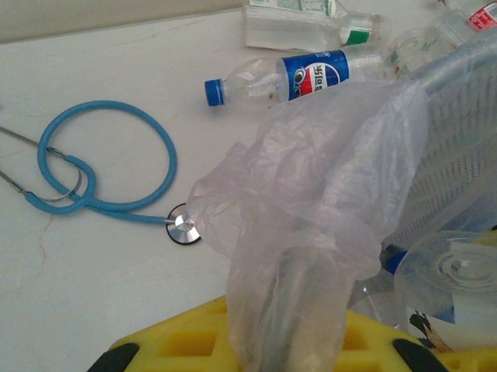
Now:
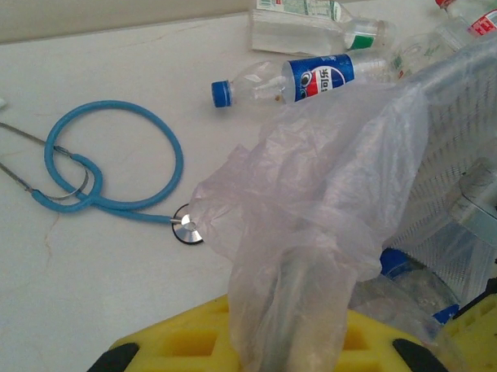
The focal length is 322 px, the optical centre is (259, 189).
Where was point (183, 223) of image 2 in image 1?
[177, 224]
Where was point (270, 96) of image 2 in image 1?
[264, 94]
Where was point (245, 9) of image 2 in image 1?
[238, 5]
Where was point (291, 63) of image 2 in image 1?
[284, 60]
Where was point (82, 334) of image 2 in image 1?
[77, 335]
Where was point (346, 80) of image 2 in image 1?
[341, 77]
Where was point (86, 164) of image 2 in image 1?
[80, 165]
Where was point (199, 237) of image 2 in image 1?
[195, 236]
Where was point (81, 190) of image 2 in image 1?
[74, 192]
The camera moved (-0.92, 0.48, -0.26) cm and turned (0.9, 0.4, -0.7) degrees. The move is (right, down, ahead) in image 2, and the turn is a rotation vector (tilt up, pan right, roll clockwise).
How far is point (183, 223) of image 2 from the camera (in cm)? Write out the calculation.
Match in image 1: (177, 224)
Lens distortion: small
Without the rotation = (177, 224) rotated by (-0.9, -0.4, 0.7) degrees = (174, 228)
Disparity in x = 174 - 183 = -9 px, too small to triangulate
Depth by eye ≈ 35.0 cm
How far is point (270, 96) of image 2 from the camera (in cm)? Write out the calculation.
Match in image 1: (264, 94)
Lens distortion: small
Without the rotation = (264, 94) rotated by (-0.9, -0.4, 0.7) degrees = (263, 100)
Disparity in x = 263 - 270 = -7 px, too small to triangulate
Depth by eye ≈ 37.4 cm
